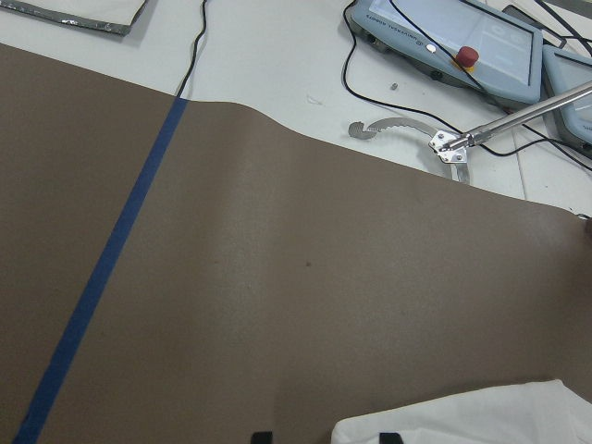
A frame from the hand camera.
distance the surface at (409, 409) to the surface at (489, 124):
41.8 cm
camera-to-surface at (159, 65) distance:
50.4 cm
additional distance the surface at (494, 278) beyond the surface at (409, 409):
6.9 cm
